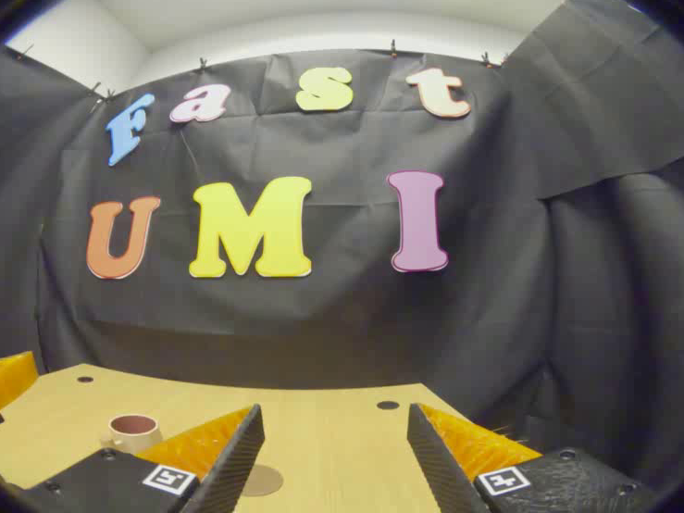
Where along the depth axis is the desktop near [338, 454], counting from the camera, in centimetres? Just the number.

38.0

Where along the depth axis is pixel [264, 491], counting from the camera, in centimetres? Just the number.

26.3

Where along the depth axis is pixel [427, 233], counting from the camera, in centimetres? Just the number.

74.1

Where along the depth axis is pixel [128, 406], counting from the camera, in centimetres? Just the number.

47.6

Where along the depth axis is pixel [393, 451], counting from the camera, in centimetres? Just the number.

38.3

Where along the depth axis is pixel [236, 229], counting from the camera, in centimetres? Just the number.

78.1

